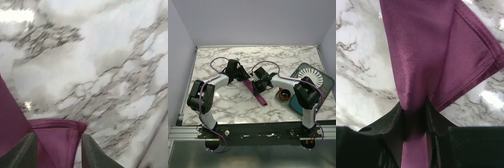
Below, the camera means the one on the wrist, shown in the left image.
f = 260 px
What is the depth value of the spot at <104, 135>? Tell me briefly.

Maybe 11.6 inches.

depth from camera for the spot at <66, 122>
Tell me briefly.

It's 9.7 inches away.

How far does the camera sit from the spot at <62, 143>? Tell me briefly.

Looks like 9.6 inches.

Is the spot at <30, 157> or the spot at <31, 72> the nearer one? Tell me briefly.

The spot at <30, 157>, by the look of it.

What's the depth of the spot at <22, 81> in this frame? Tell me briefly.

I'd say 8.0 inches.

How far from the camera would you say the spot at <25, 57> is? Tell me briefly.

Around 7.9 inches.

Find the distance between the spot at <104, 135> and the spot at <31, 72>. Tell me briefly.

roughly 5.0 inches

